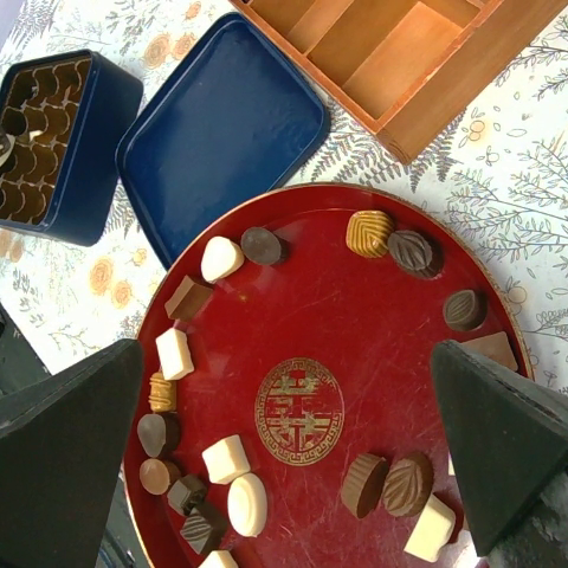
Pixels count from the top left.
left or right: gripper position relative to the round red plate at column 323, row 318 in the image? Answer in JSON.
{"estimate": "left"}
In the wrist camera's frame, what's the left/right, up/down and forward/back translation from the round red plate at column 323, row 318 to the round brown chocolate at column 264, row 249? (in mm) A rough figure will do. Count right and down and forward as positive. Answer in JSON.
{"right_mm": -41, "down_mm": -48, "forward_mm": 20}
